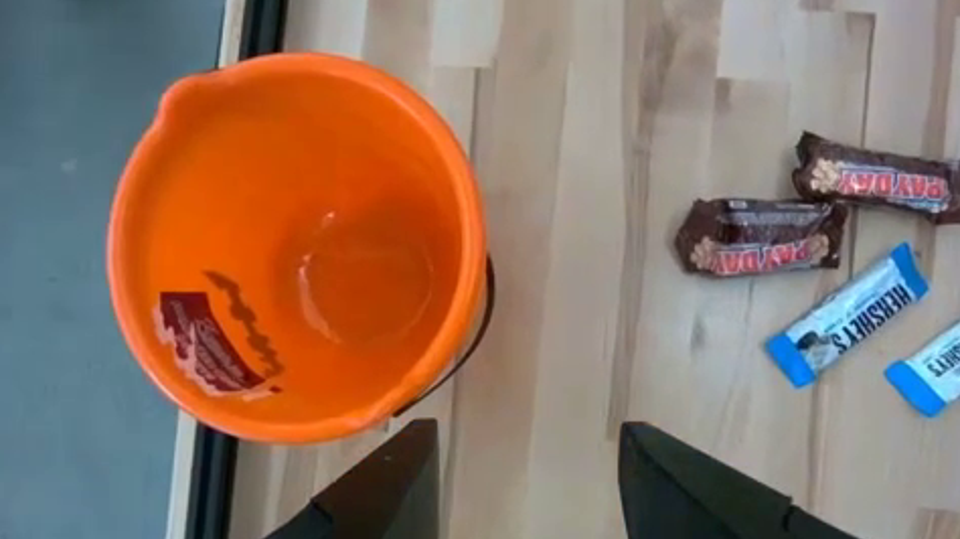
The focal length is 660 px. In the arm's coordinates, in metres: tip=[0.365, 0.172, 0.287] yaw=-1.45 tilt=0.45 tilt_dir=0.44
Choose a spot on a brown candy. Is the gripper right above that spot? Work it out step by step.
Brown candy: pixel (742, 236)
Where the gripper would land: (562, 404)
Gap right in the picture ≈ 0.102 m
Gap up in the picture ≈ 0.095 m
Picture right, in the arm's axes = (cos(yaw), sin(yaw)) = (cos(-1.45), sin(-1.45)) = (0.121, -0.993)
Picture up, in the arm's axes = (-sin(yaw), cos(yaw)) = (0.993, 0.121)
Move = gap right * picture right + gap up * picture up = 0.102 * (0.121, -0.993) + 0.095 * (0.993, 0.121) = (0.107, -0.090) m
Goal = tip + move = (0.365, 0.172) + (0.107, -0.090) = (0.472, 0.082) m
Length of the move = sqrt(0.107^2 + (-0.090)^2) = 0.140 m
Lined up (within 0.02 m)? 0.140 >= 0.02, so no
